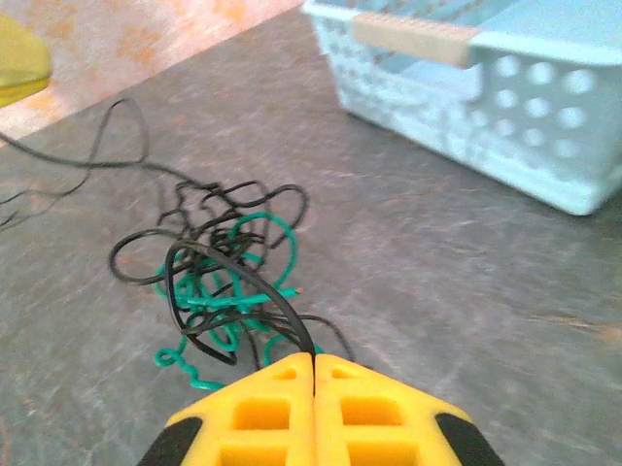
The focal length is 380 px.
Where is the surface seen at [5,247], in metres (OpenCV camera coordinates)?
(-0.249, 0.014, 0.303)

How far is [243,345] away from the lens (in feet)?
0.602

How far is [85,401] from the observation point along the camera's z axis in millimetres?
185

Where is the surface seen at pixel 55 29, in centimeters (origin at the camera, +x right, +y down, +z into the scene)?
(-31.3, -24.2, 45.5)

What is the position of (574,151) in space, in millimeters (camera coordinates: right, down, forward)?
(109, -33, 157)

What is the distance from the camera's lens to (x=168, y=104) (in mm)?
417

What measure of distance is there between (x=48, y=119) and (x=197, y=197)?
36.8 cm

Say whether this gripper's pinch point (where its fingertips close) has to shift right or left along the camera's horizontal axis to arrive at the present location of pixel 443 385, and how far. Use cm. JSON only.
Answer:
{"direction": "right", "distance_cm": 5.0}

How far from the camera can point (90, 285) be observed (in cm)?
24.3

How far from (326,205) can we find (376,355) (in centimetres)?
10.3

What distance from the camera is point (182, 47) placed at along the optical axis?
1.742 ft

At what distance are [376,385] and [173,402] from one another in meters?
0.134

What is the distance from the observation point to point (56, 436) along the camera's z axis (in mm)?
176

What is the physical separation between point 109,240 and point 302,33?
0.338 meters

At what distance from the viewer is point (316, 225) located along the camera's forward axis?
226 millimetres

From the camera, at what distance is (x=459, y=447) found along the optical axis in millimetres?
55

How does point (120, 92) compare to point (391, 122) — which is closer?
point (391, 122)

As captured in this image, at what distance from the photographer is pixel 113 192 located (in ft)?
1.040

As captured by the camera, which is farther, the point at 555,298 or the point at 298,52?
the point at 298,52

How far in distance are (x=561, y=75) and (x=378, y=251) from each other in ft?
0.358

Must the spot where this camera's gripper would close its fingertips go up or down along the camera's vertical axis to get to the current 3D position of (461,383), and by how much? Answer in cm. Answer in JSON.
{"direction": "down", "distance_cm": 2.5}

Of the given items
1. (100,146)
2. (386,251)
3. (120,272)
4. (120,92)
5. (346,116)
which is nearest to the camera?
(386,251)

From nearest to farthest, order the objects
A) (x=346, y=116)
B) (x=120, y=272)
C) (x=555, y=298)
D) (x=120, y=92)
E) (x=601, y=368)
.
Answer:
(x=601, y=368) → (x=555, y=298) → (x=120, y=272) → (x=346, y=116) → (x=120, y=92)

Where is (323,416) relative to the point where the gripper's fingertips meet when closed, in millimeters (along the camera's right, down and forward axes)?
(1, -4, -30)

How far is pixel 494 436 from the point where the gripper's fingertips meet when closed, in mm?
82

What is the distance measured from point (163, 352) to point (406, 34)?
0.197m

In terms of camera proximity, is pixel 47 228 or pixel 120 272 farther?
pixel 47 228
